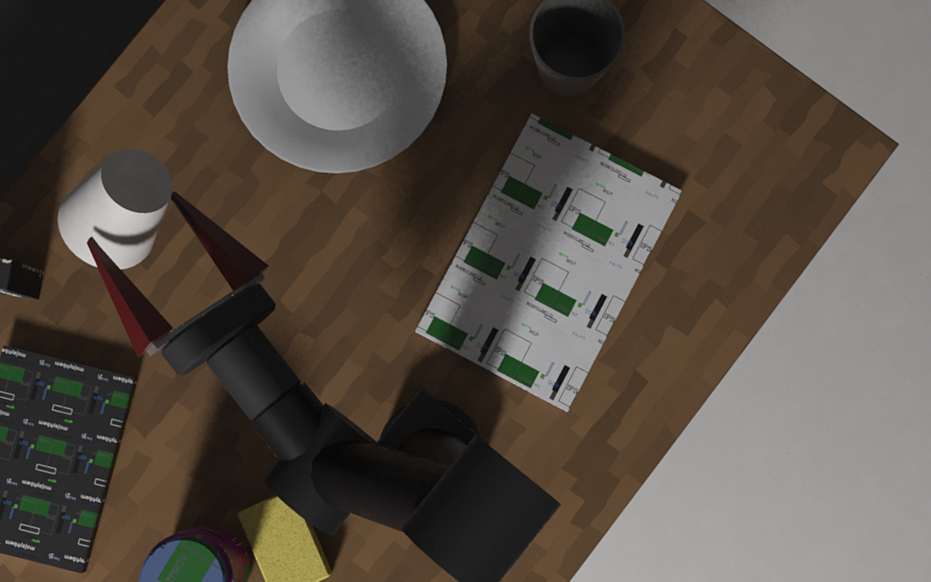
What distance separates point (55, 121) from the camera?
1901 millimetres

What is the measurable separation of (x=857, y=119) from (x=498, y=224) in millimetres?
372

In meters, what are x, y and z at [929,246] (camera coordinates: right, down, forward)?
(0.760, -0.072, 2.101)

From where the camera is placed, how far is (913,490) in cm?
206.0

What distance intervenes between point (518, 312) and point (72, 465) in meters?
0.452

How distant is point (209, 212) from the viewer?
1.266 metres

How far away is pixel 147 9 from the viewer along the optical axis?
6.293ft

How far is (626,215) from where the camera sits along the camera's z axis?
4.107 feet

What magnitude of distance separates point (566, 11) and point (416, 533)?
0.575 meters

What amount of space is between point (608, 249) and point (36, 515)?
60.4 centimetres

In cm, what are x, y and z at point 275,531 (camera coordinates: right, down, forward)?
(-17.9, 22.6, 120.6)

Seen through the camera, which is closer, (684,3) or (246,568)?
(246,568)

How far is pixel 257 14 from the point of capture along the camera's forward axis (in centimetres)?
127.0

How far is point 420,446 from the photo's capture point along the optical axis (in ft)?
3.274

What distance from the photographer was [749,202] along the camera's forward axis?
1.263 meters
